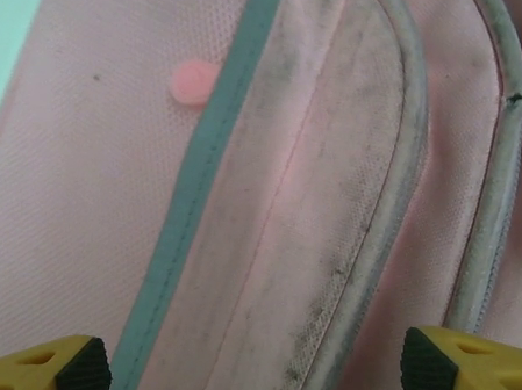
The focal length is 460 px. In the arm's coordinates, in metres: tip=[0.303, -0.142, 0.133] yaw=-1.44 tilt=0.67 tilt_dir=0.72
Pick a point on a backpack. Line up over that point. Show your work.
Backpack: pixel (143, 183)
Spot straight below the gripper: (294, 331)
Gap right in the picture: about -0.051 m
Gap up in the picture: about 0.040 m
Picture right, in the arm's axes = (cos(yaw), sin(yaw)) = (cos(-1.44), sin(-1.44)) = (0.130, -0.991)
Picture up, in the arm's axes = (-sin(yaw), cos(yaw)) = (0.991, 0.130)
Move = gap right * picture right + gap up * picture up = -0.051 * (0.130, -0.991) + 0.040 * (0.991, 0.130) = (0.033, 0.056) m
New position = tip + move = (0.303, -0.142) + (0.033, 0.056) = (0.336, -0.086) m
Length of the move = sqrt(0.033^2 + 0.056^2) = 0.065 m
Lined up already (within 0.02 m)? 0.065 >= 0.02, so no
